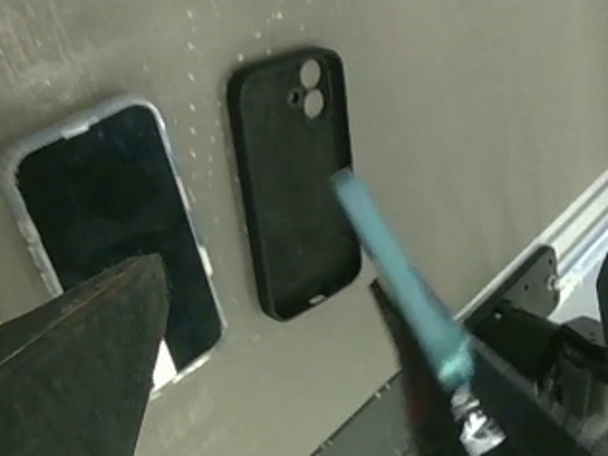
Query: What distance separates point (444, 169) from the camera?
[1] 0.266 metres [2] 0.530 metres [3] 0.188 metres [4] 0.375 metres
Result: 2
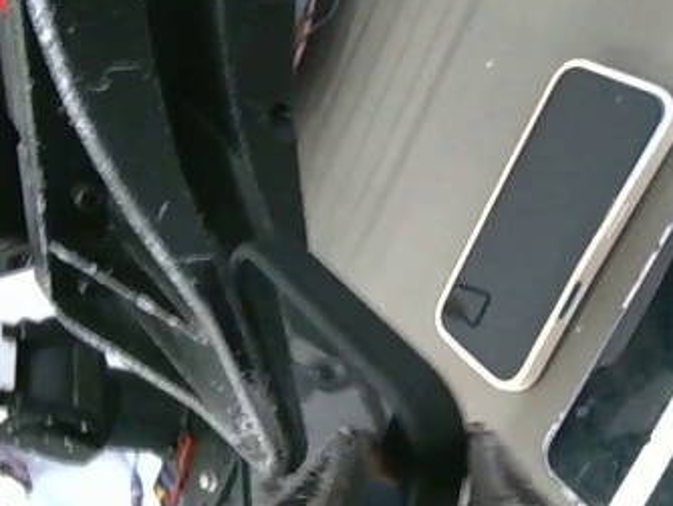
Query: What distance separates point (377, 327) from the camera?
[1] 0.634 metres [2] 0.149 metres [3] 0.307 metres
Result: 2
